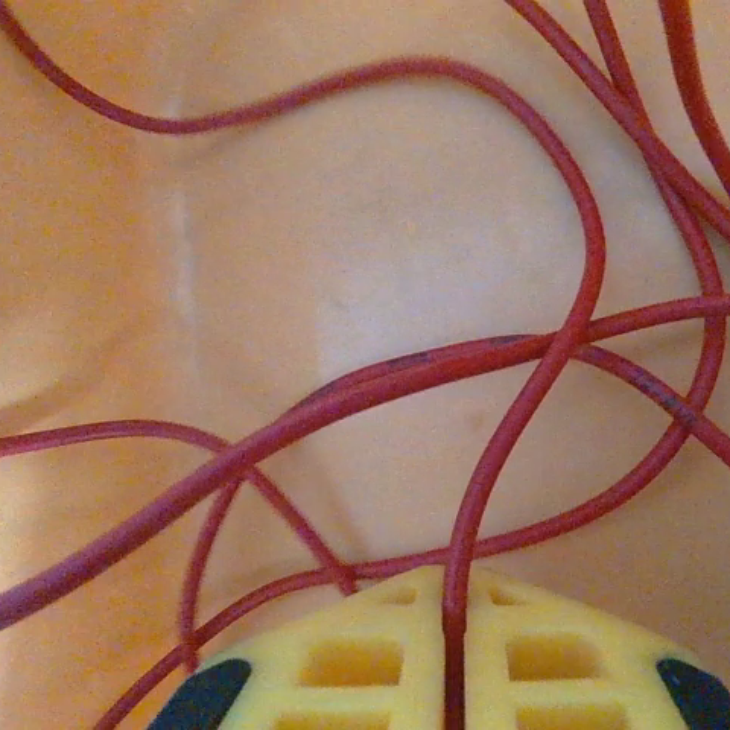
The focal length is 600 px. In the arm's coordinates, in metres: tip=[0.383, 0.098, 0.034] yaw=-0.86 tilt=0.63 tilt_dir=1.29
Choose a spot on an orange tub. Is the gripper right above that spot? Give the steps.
Orange tub: pixel (266, 257)
Going straight down, the gripper lands at: (486, 570)
Offset right in the picture ≈ -0.049 m
Offset up in the picture ≈ 0.062 m
Picture right, in the arm's axes = (cos(yaw), sin(yaw)) = (cos(-0.86), sin(-0.86)) = (0.652, -0.758)
Picture up, in the arm's axes = (-sin(yaw), cos(yaw)) = (0.758, 0.652)
Move = offset right × picture right + offset up × picture up = -0.049 × (0.652, -0.758) + 0.062 × (0.758, 0.652) = (0.015, 0.078) m
Goal = tip + move = (0.383, 0.098) + (0.015, 0.078) = (0.398, 0.176) m
Distance to move = √(0.015² + 0.078²) = 0.079 m
Lined up (within 0.02 m)? 0.079 ≥ 0.02, so no
